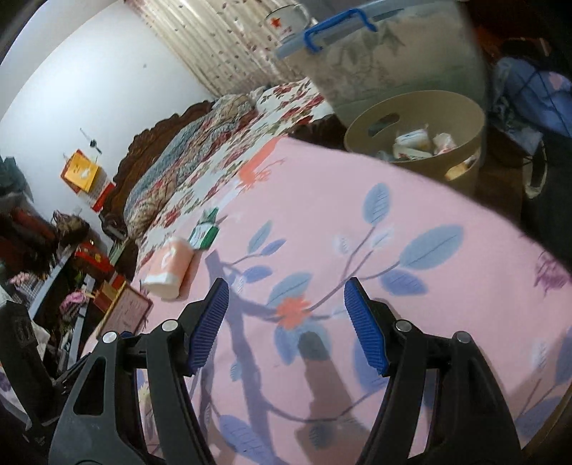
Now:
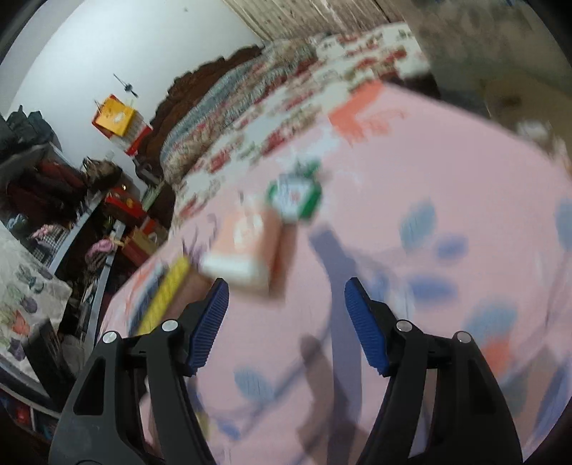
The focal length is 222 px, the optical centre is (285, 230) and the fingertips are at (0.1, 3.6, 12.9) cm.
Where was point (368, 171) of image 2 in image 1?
[245, 210]
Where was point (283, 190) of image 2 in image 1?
[197, 232]
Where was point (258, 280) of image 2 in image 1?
[171, 286]
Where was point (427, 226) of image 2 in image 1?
[263, 239]
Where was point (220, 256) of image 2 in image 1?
[153, 275]
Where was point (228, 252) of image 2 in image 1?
[157, 272]
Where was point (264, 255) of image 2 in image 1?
[175, 270]
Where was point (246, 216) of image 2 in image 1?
[168, 249]
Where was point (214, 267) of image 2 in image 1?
[149, 282]
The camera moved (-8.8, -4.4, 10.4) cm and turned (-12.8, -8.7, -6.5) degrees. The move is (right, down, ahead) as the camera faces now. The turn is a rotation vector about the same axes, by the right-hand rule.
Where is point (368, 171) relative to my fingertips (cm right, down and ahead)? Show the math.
Match in image 1: (245, 210)
Lens distortion: too large to triangulate
Depth ~ 20.9 cm
Right of the camera ~ 8.4 cm
Down from the camera ~ -6.0 cm
Offset = (right, down, depth) - fingertips = (8.4, -6.0, 20.9) - (0.1, 3.6, 12.9) = (8.3, -9.6, 8.0) cm
Between the fingers? no
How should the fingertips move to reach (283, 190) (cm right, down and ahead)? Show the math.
Match in image 1: (197, 232)
Lens distortion: too large to triangulate
Depth ~ 28.4 cm
Right of the camera = (x - centre x) * depth / focal length = (283 - 285) * 28.4 / 222 = -0.3 cm
Down from the camera = (y - centre y) * depth / focal length = (190 - 230) * 28.4 / 222 = -5.1 cm
Offset = (right, down, depth) - fingertips = (-0.3, -5.1, 28.4) - (0.1, 3.6, 12.9) = (-0.4, -8.7, 15.5) cm
Between the fingers? no
